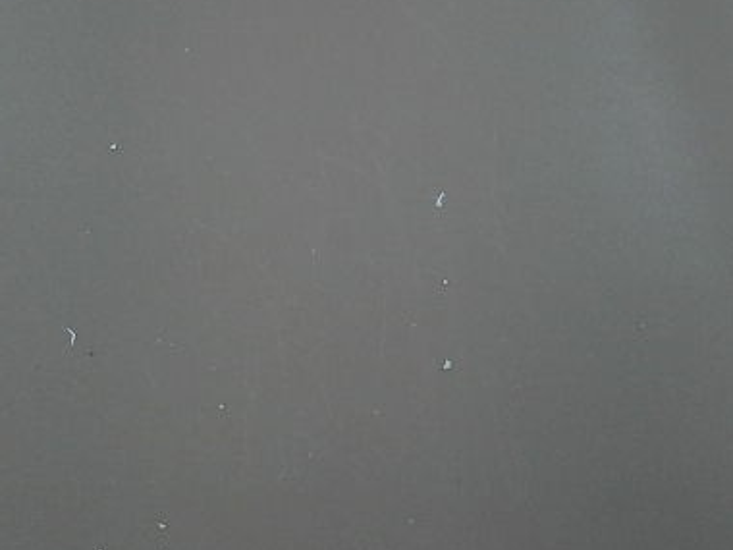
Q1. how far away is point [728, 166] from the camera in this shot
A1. Roughly 39.4 cm

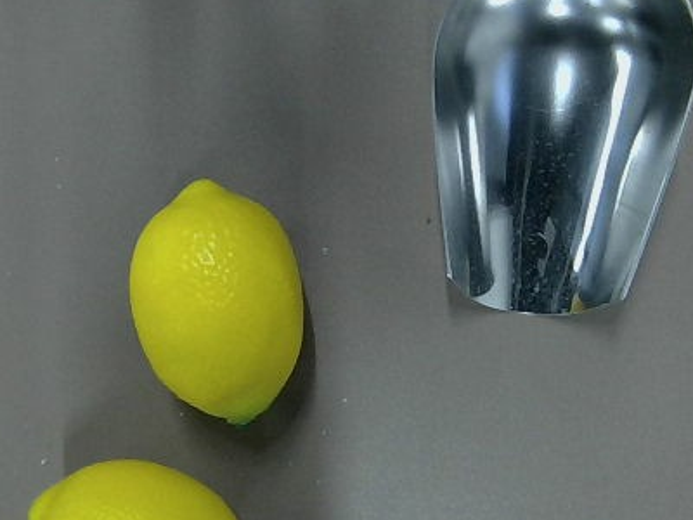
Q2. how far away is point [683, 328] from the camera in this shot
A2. Roughly 33.4 cm

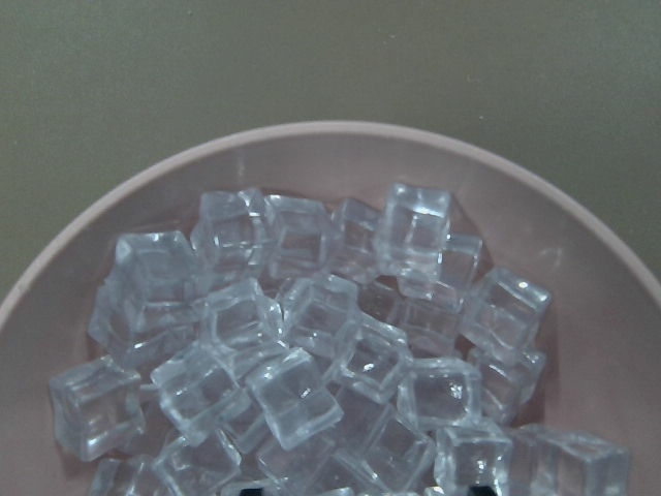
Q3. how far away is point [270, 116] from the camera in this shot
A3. Roughly 23.1 cm

